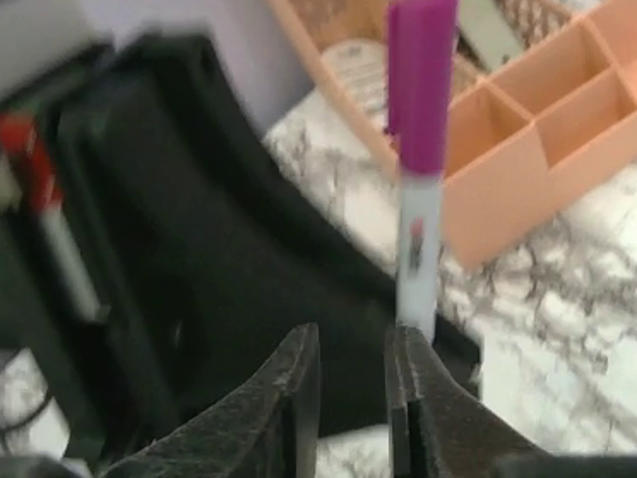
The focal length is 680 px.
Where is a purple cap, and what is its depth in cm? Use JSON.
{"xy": [425, 12], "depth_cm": 13.1}
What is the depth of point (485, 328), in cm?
45.4
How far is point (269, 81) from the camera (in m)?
0.70
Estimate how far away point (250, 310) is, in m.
0.16
